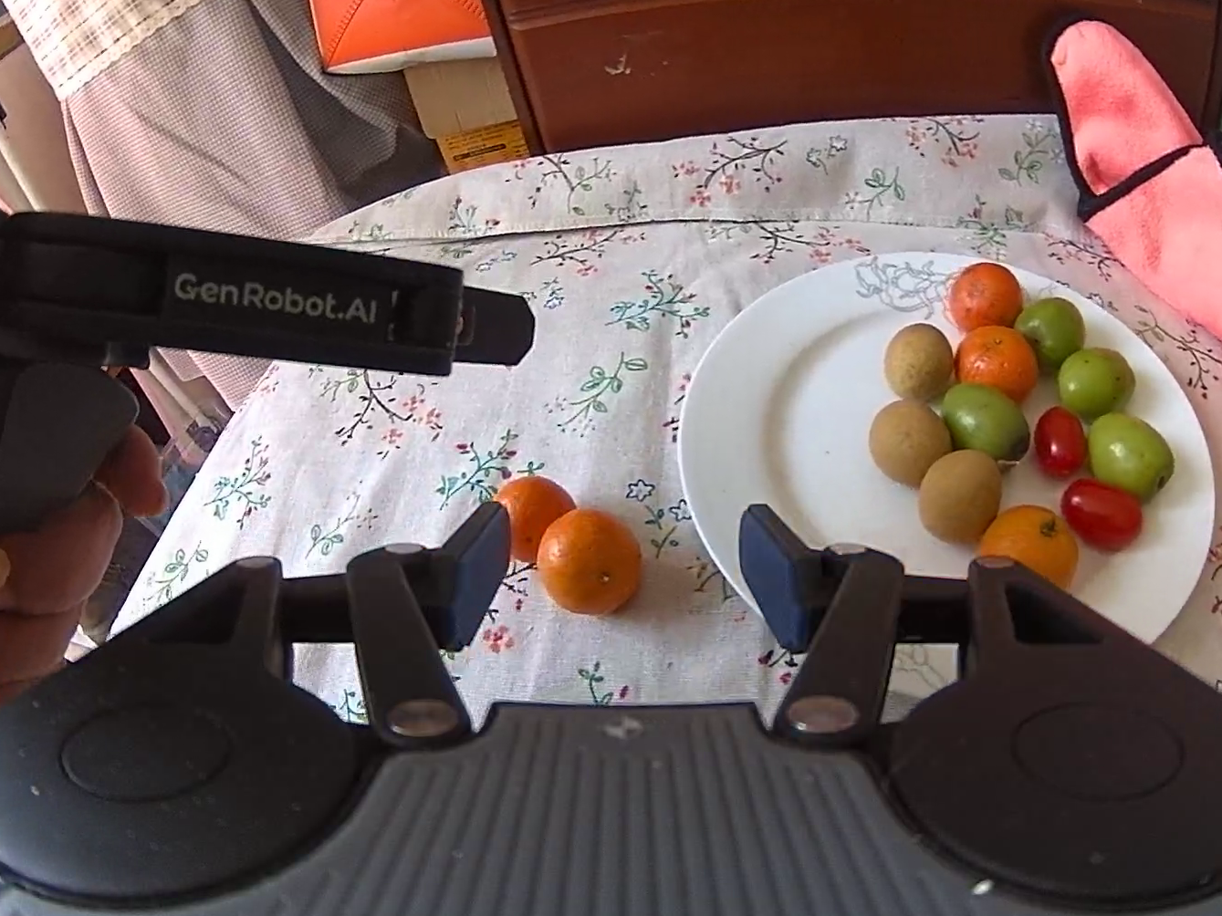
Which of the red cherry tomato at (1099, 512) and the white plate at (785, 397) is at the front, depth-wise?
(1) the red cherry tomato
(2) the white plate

1

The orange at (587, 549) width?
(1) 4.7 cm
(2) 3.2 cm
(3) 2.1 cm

2

